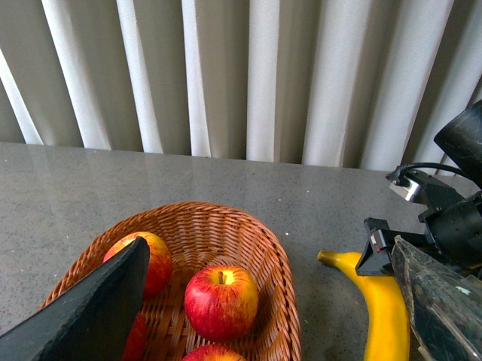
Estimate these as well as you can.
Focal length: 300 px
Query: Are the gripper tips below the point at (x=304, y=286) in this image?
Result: no
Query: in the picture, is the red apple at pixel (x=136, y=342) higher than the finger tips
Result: no
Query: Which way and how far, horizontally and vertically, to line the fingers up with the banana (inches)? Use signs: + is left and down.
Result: -5.5, +8.0
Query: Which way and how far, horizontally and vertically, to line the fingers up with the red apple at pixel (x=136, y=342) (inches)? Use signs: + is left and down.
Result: +3.9, +7.2
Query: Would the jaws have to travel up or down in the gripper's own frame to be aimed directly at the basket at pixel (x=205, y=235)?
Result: down
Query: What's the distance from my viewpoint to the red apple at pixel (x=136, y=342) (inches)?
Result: 10.3
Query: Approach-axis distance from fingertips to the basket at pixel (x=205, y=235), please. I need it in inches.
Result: 9.7
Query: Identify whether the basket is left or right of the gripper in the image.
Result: left
